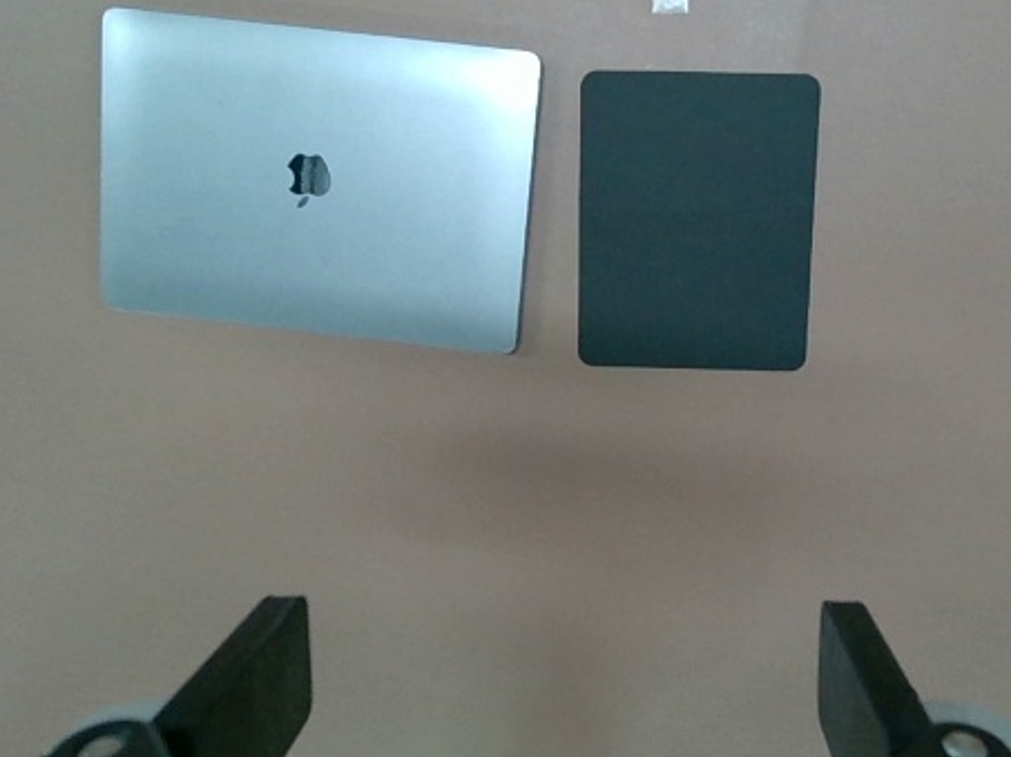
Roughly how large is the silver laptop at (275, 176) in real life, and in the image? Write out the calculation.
Physical size ≈ 30.2 cm
Edge pixels: (104, 158), (528, 203)
Size in pixels = √((528 − 104)² + (203 − 158)²) = 426 px
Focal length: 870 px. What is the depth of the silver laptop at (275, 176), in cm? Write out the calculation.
Depth = focal length × physical size ÷ size in pixels = 870 × 30.2 ÷ 426 = 61.7 cm
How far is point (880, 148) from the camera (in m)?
0.592
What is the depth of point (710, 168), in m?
0.599
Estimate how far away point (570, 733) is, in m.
0.681
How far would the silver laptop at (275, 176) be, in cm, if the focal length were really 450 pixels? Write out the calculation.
Depth = focal length × physical size ÷ size in pixels = 450 × 30.2 ÷ 426 = 31.9 cm
